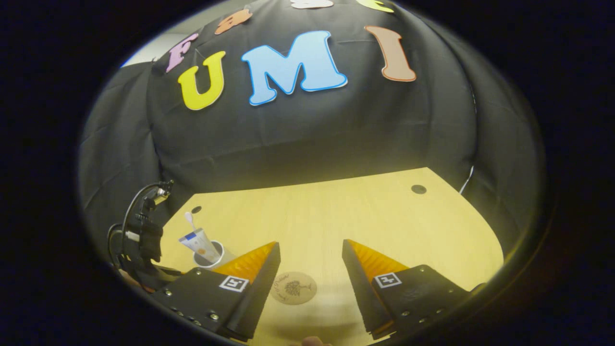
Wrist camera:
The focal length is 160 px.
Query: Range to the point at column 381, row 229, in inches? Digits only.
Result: 12.7
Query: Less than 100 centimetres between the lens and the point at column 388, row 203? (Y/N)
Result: Y
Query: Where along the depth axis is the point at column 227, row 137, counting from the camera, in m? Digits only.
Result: 0.561
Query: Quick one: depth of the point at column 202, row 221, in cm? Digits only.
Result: 44.2
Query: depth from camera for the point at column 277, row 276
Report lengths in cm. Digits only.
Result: 25.0
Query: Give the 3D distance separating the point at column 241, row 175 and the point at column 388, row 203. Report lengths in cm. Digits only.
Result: 58.3
